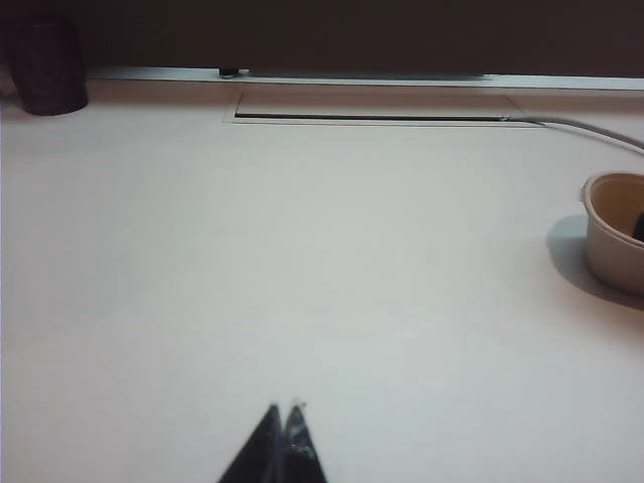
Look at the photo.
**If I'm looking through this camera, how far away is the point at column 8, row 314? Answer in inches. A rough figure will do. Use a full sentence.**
The estimated depth of the point at column 8, row 314 from the camera is 11 inches.

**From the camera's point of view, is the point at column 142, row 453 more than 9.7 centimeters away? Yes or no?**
yes

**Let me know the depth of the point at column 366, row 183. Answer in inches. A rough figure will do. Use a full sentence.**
Relative to the camera, the point at column 366, row 183 sits at a depth of 17 inches.

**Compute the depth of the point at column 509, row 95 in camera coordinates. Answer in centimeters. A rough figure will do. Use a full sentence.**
The range from the camera to the point at column 509, row 95 is 63 centimeters.

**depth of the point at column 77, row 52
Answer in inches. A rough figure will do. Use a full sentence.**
The point at column 77, row 52 sits 21 inches from the camera.

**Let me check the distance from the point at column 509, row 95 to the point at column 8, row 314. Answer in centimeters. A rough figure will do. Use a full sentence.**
From the point at column 509, row 95 to the point at column 8, row 314 it is 61 centimeters.

